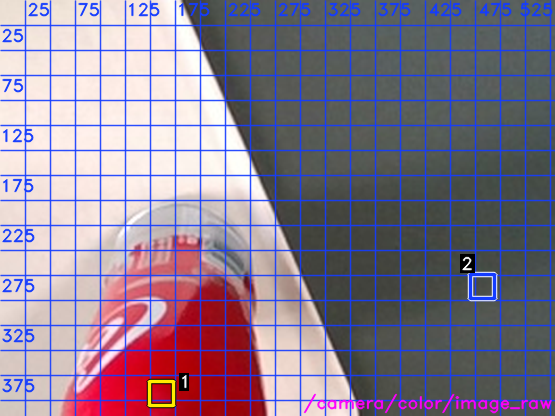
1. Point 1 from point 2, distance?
about 181 mm
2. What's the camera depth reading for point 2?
about 313 mm
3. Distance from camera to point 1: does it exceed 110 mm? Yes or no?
yes
